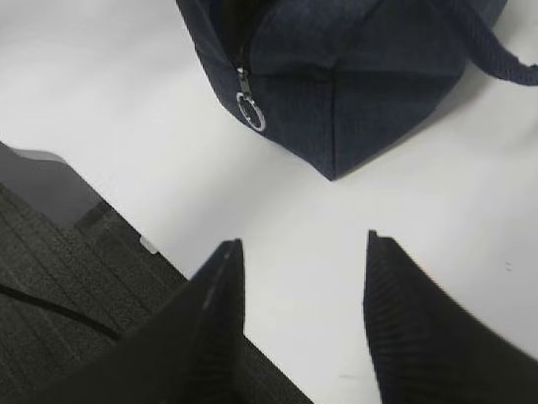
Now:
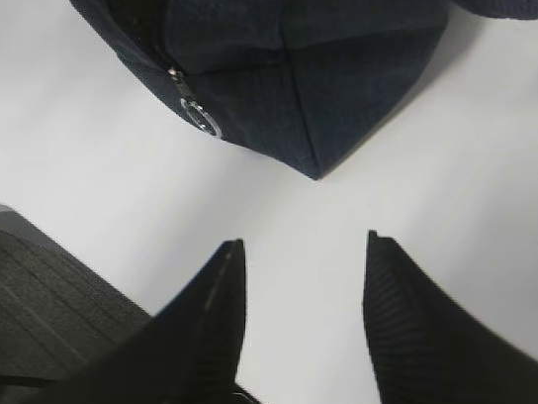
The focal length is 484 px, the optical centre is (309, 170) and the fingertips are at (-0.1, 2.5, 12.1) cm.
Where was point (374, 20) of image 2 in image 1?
[409, 62]
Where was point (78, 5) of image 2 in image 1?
[181, 3]
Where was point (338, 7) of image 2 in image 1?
[387, 49]
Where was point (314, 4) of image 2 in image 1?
[372, 43]
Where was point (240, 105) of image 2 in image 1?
[285, 107]
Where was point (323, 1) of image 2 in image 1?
[378, 43]
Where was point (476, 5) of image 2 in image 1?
[488, 65]
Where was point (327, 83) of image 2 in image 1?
[359, 104]
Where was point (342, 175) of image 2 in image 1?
[354, 181]
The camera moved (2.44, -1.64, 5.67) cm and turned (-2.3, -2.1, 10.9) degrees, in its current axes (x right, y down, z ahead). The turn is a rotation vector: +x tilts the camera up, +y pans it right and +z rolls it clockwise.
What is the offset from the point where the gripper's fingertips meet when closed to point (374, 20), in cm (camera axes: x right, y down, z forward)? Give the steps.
In image 1: (409, 62)
Lens distortion: small
Corrected for the turn = (409, 62) rotated by (2.3, 2.1, -10.9) degrees = (404, 22)
Shift in x = 404 - 374 = 30 px
Pixels from centre = 404 - 309 = 95 px
Depth = (focal length · move right - pixels from centre · move ahead) / shift = (484 · 2.44 - 95 · 5.67) / 30 = (1180.96 - 538.65) / 30 = 642.31 / 30 = 21.4 cm
Right of the camera = (x - centre x) · depth / focal length = (374 - 309) · 21.4 / 484 = 2.9 cm
Down from the camera = (y - centre y) · depth / focal length = (20 - 170) · 21.4 / 484 = -6.6 cm
Offset = (right, down, depth) - fingertips = (2.9, -6.6, 21.4) - (-0.1, 2.5, 12.1) = (3.0, -9.1, 9.3) cm
Between the fingers? no
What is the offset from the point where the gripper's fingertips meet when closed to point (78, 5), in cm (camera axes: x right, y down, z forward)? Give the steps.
In image 1: (181, 3)
Lens distortion: small
Corrected for the turn = (181, 3) rotated by (2.3, 2.1, -10.9) degrees = (167, 9)
Shift in x = 167 - 78 = 89 px
Pixels from centre = 167 - 309 = -142 px
Depth = (focal length · move right - pixels from centre · move ahead) / shift = (484 · 2.44 - (-142) · 5.67) / 89 = (1180.96 - (-805.14)) / 89 = 1986.1 / 89 = 22.3 cm
Right of the camera = (x - centre x) · depth / focal length = (78 - 309) · 22.3 / 484 = -10.6 cm
Down from the camera = (y - centre y) · depth / focal length = (5 - 170) · 22.3 / 484 = -7.6 cm
Offset = (right, down, depth) - fingertips = (-10.6, -7.6, 22.3) - (-0.1, 2.5, 12.1) = (-10.5, -10.1, 10.2) cm
Between the fingers? no
